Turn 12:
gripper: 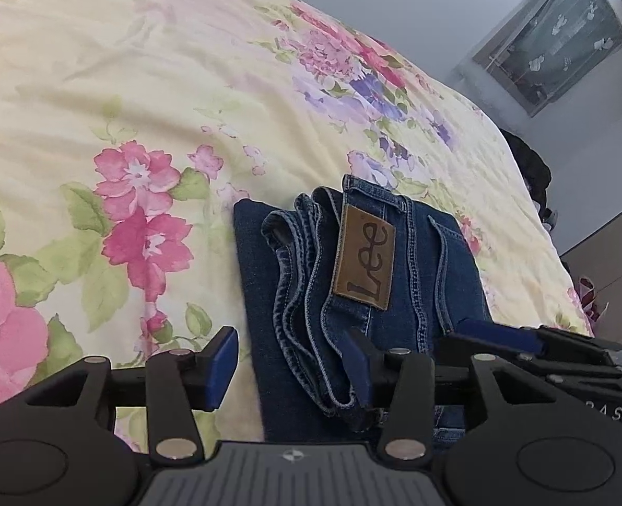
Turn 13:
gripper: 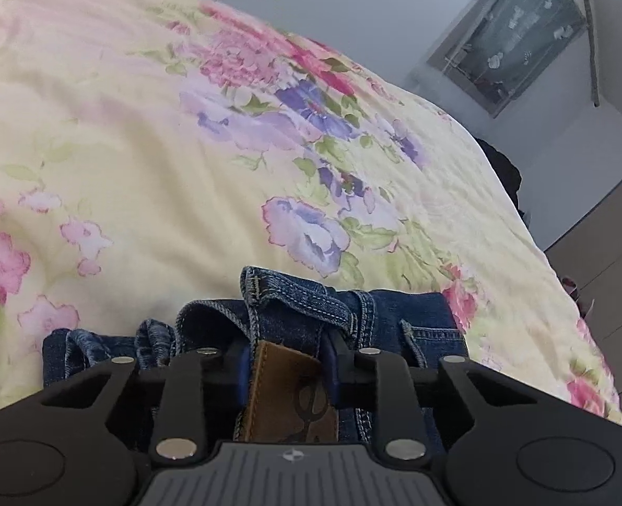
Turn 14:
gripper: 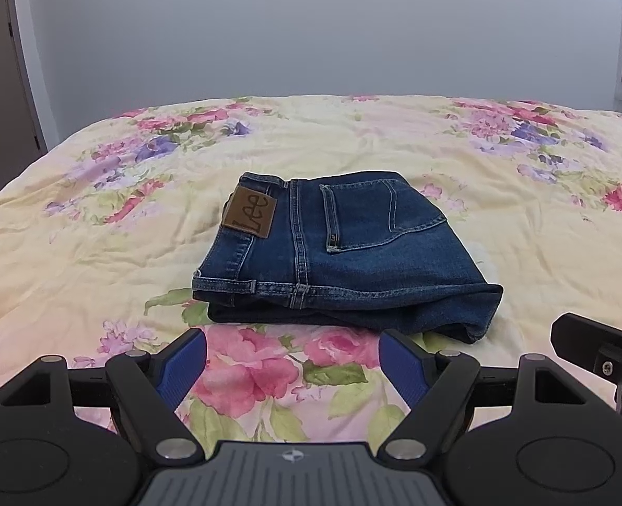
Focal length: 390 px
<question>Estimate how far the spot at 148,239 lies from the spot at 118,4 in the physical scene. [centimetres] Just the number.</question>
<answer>224.8</answer>
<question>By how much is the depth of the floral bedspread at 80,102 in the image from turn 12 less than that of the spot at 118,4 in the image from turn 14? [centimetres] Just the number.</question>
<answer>156.2</answer>
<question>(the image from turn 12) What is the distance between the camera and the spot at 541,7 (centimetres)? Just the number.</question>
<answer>161.2</answer>
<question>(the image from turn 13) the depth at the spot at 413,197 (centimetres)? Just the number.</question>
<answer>42.9</answer>
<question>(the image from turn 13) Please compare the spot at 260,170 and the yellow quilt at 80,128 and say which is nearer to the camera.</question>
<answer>yellow quilt at 80,128</answer>
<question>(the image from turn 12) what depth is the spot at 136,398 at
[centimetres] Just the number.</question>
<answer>9.0</answer>
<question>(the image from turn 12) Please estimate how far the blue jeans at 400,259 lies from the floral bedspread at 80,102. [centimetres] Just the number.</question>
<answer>29.5</answer>
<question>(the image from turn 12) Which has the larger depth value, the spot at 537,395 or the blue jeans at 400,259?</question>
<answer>blue jeans at 400,259</answer>
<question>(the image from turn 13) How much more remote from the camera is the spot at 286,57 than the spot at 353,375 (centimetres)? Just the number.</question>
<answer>40.0</answer>
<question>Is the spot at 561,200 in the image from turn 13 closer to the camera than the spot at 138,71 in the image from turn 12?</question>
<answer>no</answer>
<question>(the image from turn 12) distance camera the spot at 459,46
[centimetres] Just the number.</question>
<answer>187.3</answer>
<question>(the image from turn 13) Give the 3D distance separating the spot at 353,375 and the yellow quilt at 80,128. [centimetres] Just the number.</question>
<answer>22.9</answer>
